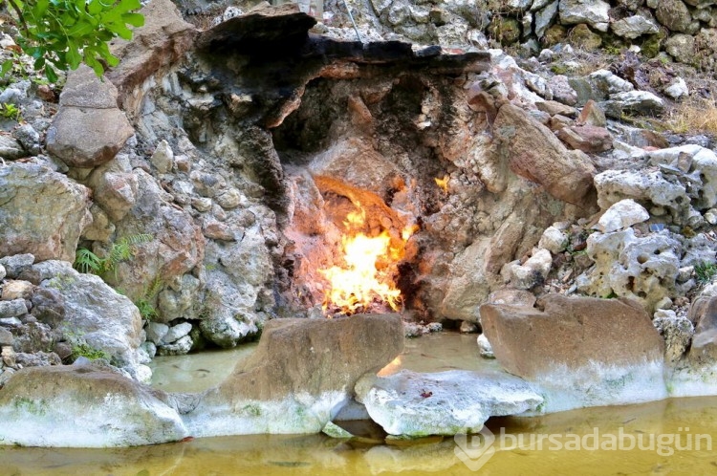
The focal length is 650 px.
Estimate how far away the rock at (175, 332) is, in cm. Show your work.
Edge pixels: (162, 339), (192, 324)
True size ≈ 27.3 cm
Size in pixels = √((192 - 162)² + (339 - 324)²) = 34 px
Depth = focal length × true size / size in pixels = 650 × 27.3 / 34 = 521.9 cm
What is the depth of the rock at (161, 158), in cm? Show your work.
Edge pixels: (163, 139), (163, 173)
True size ≈ 29.9 cm
Size in pixels = 173 - 139 = 34 px
Depth = focal length × true size / size in pixels = 650 × 29.9 / 34 = 571.6 cm
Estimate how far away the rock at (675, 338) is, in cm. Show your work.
Edge pixels: (671, 309), (671, 362)
True size ≈ 33.1 cm
Size in pixels = 362 - 309 = 53 px
Depth = focal length × true size / size in pixels = 650 × 33.1 / 53 = 405.9 cm
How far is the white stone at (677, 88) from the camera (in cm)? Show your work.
Edge pixels: (684, 79), (667, 96)
True size ≈ 29.9 cm
Size in pixels = √((684 - 667)² + (96 - 79)²) = 24 px
Depth = focal length × true size / size in pixels = 650 × 29.9 / 24 = 809.8 cm
